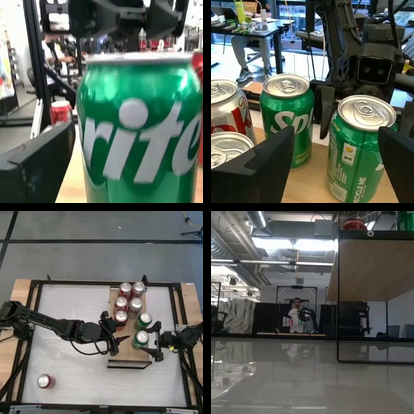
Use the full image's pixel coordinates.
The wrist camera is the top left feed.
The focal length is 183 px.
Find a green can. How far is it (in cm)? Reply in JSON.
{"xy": [139, 135], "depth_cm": 7.6}
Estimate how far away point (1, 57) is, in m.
3.03
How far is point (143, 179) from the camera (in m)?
0.08
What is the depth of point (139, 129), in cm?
7.5
